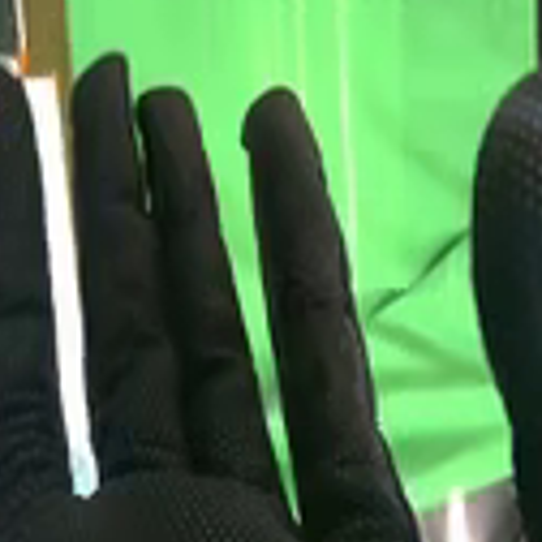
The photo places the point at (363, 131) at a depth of 1150 mm.
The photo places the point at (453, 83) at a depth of 1144 mm.
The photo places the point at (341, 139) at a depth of 1153 mm.
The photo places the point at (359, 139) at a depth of 1154 mm.
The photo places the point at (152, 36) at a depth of 1096 mm.
